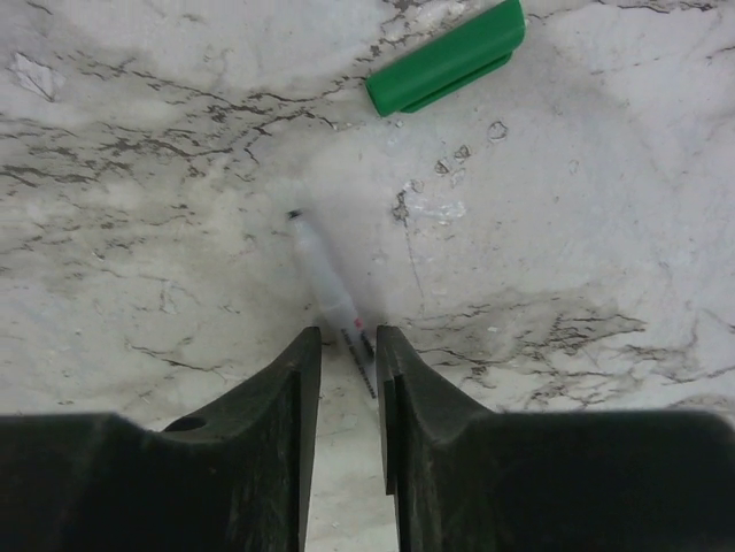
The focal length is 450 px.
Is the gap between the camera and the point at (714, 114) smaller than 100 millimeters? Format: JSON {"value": false}
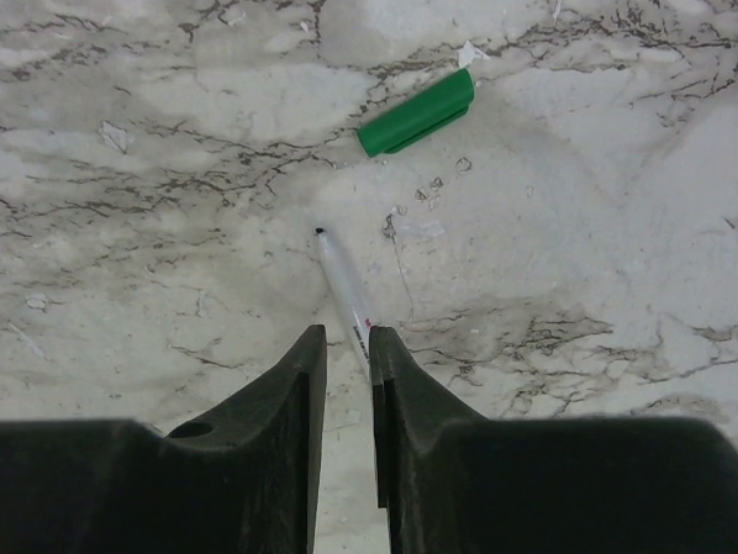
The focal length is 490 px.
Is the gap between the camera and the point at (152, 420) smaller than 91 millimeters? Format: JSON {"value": false}
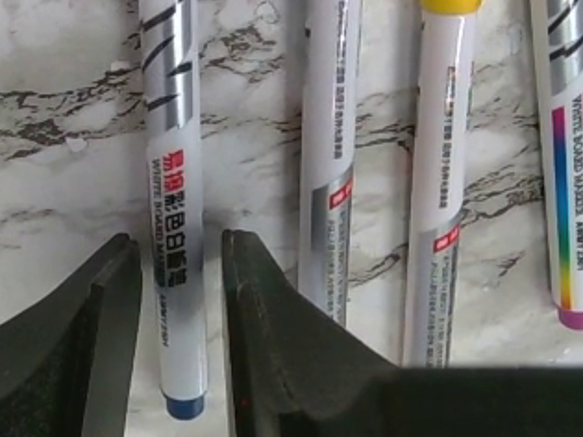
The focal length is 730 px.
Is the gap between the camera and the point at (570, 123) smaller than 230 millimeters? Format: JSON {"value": true}
